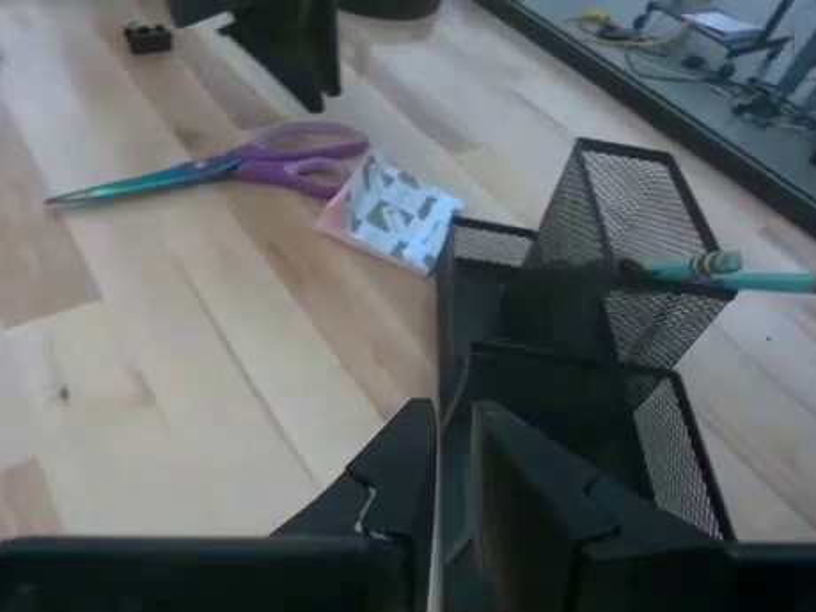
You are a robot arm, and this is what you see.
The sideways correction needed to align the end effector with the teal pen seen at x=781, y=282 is 0.122 m to the right.
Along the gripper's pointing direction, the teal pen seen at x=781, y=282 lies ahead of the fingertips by 0.095 m.
